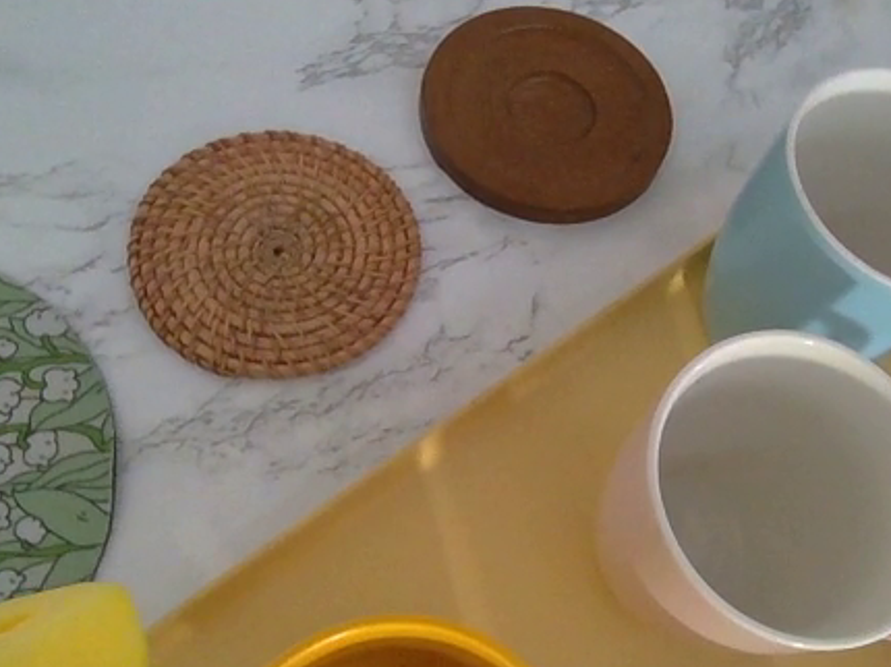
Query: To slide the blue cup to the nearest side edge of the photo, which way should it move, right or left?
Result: Right.
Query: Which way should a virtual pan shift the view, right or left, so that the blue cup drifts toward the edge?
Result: Left.
